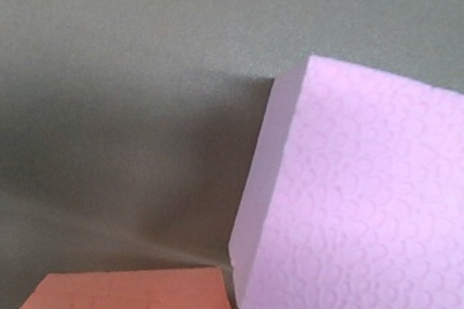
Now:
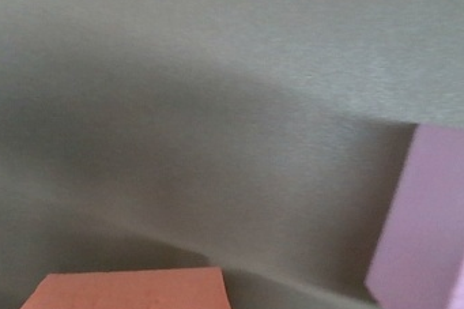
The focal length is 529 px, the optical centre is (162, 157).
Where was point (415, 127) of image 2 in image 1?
[271, 81]
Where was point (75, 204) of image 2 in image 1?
out of view
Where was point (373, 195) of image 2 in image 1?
[231, 153]
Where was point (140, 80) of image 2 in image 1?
out of view
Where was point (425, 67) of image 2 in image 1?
[277, 20]
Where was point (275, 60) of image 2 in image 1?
[128, 15]
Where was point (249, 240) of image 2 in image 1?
[107, 203]
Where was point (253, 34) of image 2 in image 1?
out of view
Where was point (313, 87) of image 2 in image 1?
[167, 42]
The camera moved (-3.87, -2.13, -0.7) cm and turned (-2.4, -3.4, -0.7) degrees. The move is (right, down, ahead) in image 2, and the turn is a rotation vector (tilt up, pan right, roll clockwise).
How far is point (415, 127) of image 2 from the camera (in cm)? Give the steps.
In image 1: (271, 81)
Lens distortion: small
Corrected for the turn = (271, 81) rotated by (2.4, 3.4, 0.7) degrees = (306, 59)
Shift in x = 306 - 415 = -109 px
Pixels from centre = 306 - 162 = 144 px
Depth = (focal length · move right - pixels from centre · move ahead) / shift = (529 · (-3.87) - 144 · (-0.7)) / (-109) = (-2047.23 - (-100.8)) / (-109) = -1946.43 / (-109) = 17.9 cm
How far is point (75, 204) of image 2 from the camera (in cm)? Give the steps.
In image 1: out of view, so can't triangulate
Depth ≈ 19.2 cm
